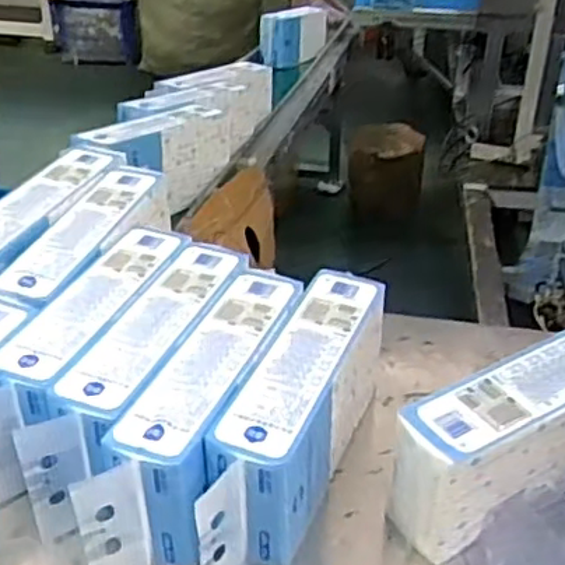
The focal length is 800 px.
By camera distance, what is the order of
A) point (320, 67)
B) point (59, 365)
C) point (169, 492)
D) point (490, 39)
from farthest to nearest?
point (490, 39)
point (320, 67)
point (59, 365)
point (169, 492)

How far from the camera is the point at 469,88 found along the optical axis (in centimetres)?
275.3

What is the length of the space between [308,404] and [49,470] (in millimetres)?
272

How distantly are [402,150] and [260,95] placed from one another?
1114 mm

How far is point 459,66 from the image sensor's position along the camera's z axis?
275.5cm

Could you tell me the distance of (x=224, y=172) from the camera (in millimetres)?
1421

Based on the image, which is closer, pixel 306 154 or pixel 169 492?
pixel 169 492

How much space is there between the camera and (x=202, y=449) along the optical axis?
755mm

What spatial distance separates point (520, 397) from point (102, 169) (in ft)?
2.19

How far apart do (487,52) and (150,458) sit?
7.285ft

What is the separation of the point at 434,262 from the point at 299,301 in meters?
1.57

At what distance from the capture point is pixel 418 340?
3.589 feet

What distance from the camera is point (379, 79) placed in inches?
100.77

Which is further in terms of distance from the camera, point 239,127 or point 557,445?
point 239,127

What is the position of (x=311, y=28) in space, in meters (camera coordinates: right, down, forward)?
(0.087, -0.766, 2.435)

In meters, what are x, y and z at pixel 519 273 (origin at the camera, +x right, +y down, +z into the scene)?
(0.687, -0.026, 2.298)

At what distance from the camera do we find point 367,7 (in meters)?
2.60

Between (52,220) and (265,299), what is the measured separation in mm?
324

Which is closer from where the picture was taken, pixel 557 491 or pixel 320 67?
pixel 557 491

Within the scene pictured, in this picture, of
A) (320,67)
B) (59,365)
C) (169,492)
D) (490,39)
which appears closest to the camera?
(169,492)

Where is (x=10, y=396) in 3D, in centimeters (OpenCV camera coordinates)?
(-28.1, 11.8, 82.7)

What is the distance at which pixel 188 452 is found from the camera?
0.73 metres

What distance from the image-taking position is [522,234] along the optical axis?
2569mm
